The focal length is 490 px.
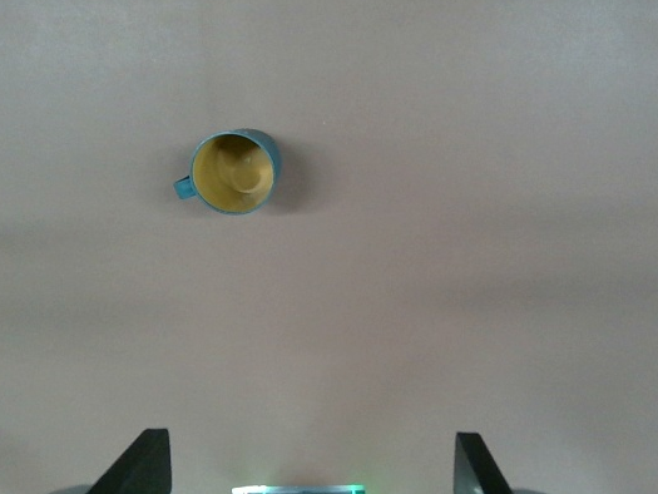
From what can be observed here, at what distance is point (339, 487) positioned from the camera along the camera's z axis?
2.324 ft

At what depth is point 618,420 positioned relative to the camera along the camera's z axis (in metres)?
0.668

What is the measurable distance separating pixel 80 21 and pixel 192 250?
0.269 metres

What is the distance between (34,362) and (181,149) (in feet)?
1.166

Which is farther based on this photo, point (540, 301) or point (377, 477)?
point (377, 477)

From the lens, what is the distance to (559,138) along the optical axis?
554 millimetres

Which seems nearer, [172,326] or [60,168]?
[60,168]

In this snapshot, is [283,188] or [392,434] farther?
[392,434]

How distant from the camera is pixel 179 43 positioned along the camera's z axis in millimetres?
532

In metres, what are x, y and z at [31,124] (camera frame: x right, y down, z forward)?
(-0.333, -0.137, 0.560)

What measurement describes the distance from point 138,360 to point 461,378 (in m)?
0.435

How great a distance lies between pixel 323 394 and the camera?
65.9 cm

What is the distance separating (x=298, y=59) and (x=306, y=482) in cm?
57.8

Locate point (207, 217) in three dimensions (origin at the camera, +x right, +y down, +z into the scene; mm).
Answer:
(-145, -35, 589)

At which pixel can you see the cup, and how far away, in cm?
(236, 172), 57.1 cm

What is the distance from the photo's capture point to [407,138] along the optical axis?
558 millimetres

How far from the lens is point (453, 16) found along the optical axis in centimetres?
51.9

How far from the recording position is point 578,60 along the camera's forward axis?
0.530 m
